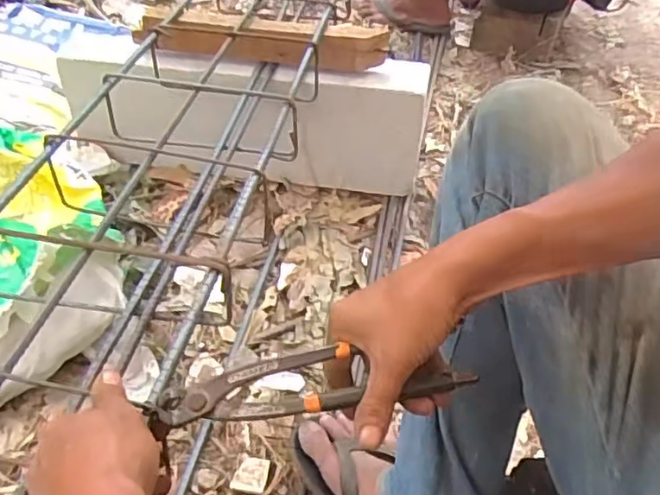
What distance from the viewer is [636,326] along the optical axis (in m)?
0.422

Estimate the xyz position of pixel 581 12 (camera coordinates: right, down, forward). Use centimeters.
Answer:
(65.4, -61.0, 159.4)

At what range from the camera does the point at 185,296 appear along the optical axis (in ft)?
2.838

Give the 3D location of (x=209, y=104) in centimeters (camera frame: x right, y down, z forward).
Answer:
(-19.1, -22.6, 97.0)

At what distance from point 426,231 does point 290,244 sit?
9.04 inches

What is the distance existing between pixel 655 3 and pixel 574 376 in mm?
1676

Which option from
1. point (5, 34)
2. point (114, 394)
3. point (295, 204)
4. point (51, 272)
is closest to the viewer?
point (114, 394)

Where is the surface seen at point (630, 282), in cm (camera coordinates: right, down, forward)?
(21.0, 2.4, 42.8)

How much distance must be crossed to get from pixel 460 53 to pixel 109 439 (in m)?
1.300

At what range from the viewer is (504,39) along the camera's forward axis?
55.59 inches

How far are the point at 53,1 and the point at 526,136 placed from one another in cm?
131.7

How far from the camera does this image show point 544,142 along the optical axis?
1.538 feet

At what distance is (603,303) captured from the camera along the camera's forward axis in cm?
43.0

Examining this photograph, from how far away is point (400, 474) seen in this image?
1.803 ft

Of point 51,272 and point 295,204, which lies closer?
point 51,272

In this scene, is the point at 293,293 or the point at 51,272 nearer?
the point at 51,272

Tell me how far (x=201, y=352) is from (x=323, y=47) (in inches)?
18.27

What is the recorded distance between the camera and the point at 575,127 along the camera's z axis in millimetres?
472

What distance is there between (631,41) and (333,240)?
1031 mm

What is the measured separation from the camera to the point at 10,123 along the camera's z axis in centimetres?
106.7

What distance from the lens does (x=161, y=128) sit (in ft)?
3.336

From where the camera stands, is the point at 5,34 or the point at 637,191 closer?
the point at 637,191

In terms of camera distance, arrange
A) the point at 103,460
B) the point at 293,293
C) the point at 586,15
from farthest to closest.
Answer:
the point at 586,15 → the point at 293,293 → the point at 103,460
